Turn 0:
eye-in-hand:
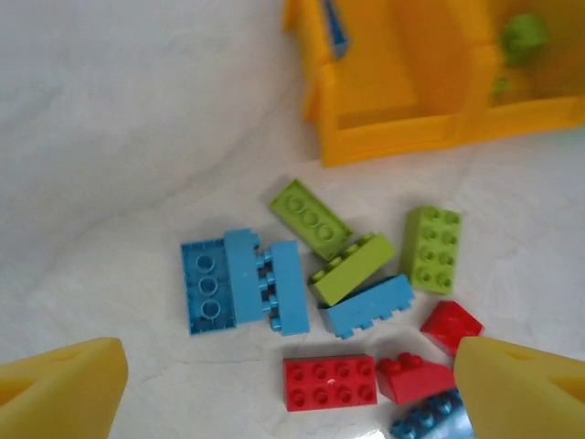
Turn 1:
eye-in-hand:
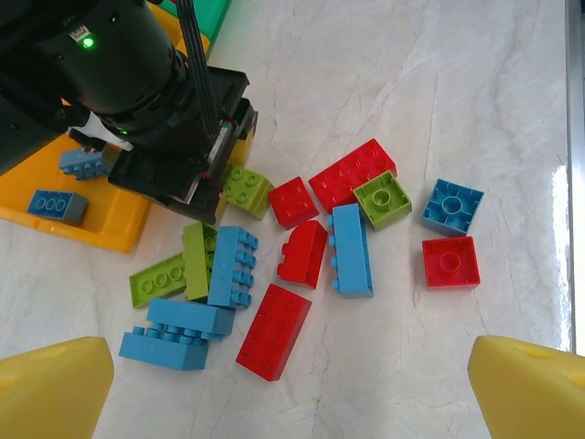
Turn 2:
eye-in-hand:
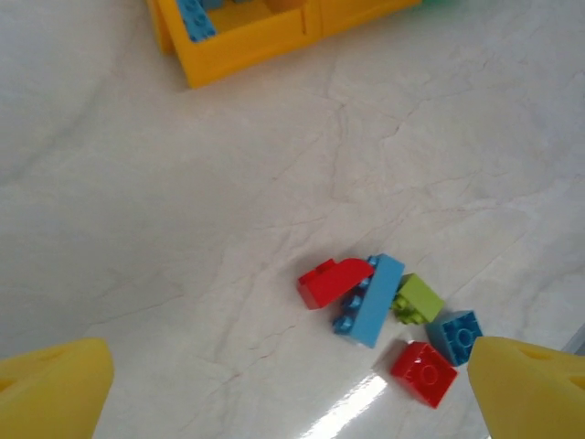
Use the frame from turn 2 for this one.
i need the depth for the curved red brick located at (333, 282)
24.3 cm.

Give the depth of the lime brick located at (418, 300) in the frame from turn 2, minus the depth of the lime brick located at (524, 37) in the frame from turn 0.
-6.6 cm.

